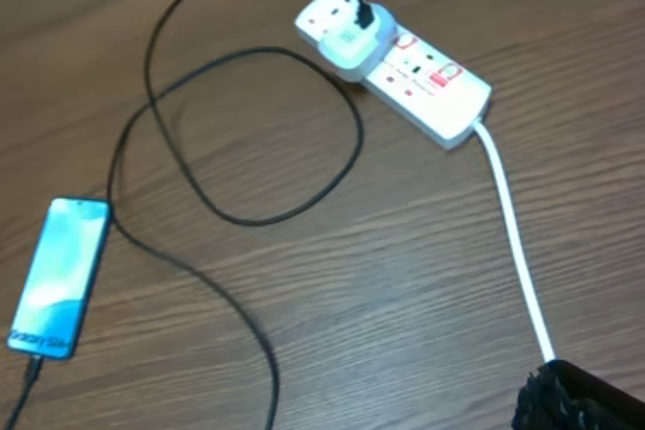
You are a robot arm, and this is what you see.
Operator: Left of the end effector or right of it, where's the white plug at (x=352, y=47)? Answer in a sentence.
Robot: Aligning the TCP with the white plug at (x=352, y=47) requires a shift to the right.
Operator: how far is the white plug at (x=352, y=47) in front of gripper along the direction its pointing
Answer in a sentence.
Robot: Measured along the approach axis, the fingertips are short of the white plug at (x=352, y=47) by 42.9 cm.
